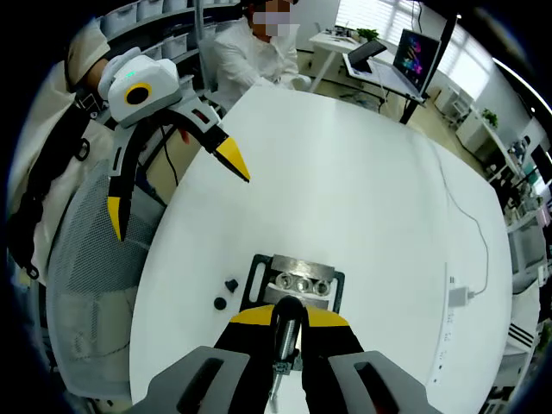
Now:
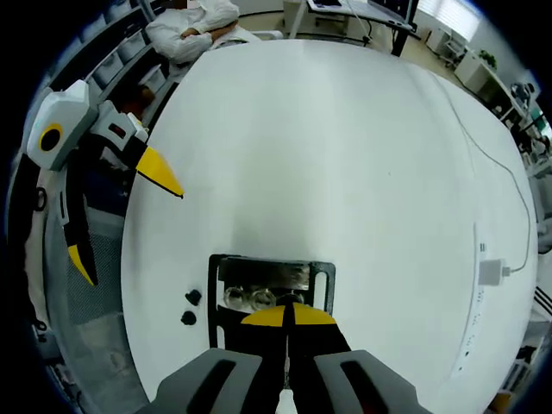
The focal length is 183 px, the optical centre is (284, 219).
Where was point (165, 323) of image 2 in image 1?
[190, 307]
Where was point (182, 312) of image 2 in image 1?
[215, 297]
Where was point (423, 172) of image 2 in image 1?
[409, 219]
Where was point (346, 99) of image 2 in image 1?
[361, 159]
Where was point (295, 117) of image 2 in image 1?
[325, 167]
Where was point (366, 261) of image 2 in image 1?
[364, 274]
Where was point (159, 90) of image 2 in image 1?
hidden
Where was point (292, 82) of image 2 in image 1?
[325, 137]
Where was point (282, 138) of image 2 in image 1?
[315, 180]
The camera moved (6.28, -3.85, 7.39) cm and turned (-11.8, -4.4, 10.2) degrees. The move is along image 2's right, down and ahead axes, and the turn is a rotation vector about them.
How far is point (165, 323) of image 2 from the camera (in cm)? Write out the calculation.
Same point in image 1: (190, 307)
Lens distortion: too large to triangulate
Depth ~ 17.9 cm
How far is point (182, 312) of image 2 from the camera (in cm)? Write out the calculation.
Same point in image 1: (215, 297)
Lens distortion: too large to triangulate
Depth ~ 18.2 cm
